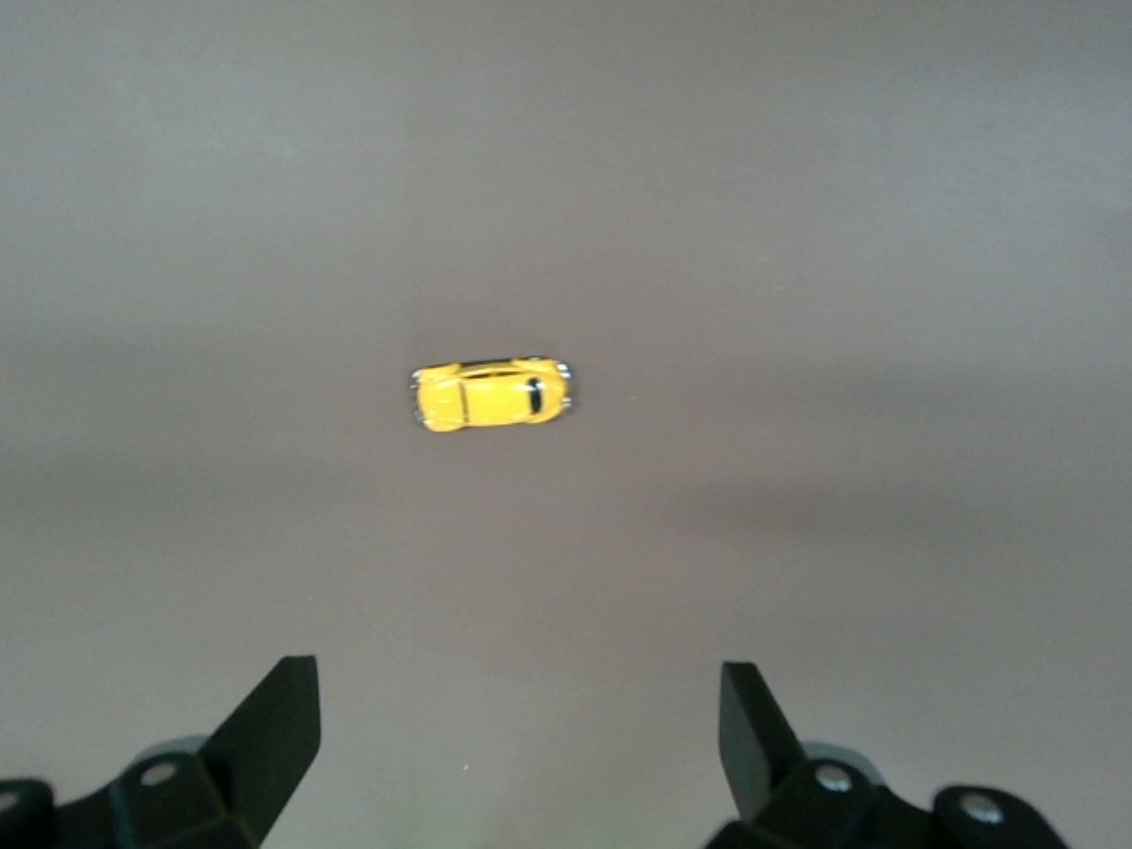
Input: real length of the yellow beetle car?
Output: 11.1 centimetres
